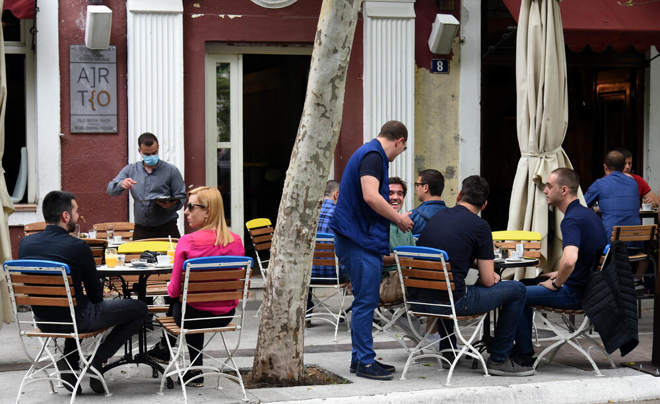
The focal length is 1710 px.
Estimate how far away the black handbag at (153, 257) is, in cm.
1327.3
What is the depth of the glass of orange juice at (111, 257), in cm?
1275.8
